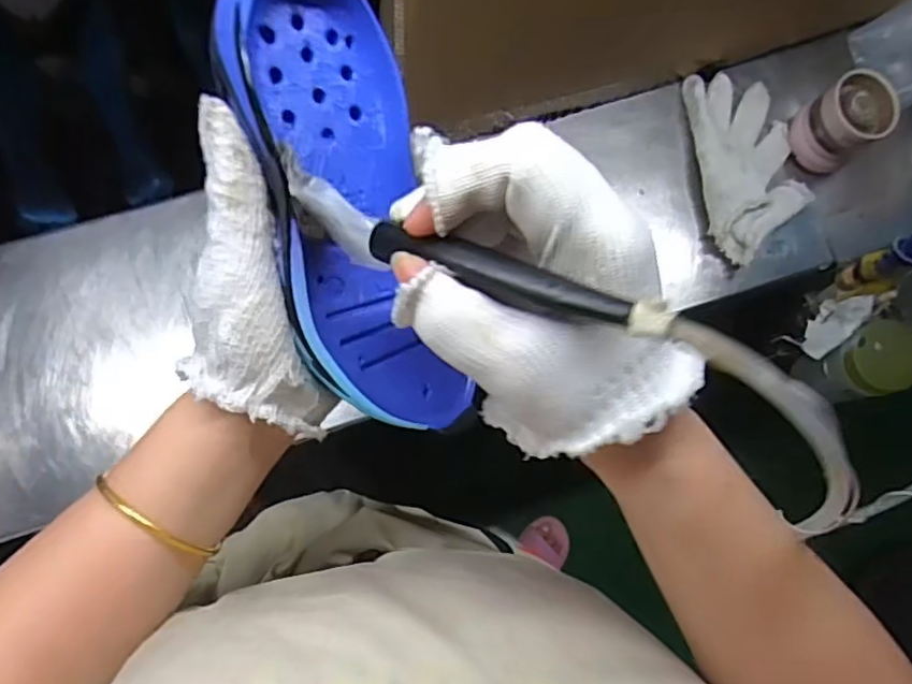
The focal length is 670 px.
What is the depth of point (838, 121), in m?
0.604
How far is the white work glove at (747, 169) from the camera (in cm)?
64.1
